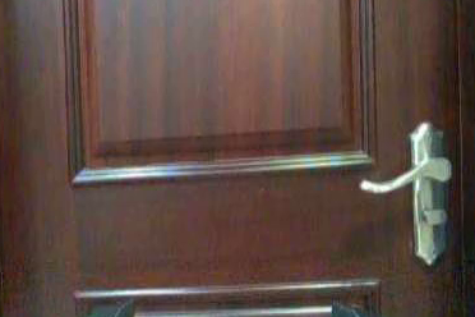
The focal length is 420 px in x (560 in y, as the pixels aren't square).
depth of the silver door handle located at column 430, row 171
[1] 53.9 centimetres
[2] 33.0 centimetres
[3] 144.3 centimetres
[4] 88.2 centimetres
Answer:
1
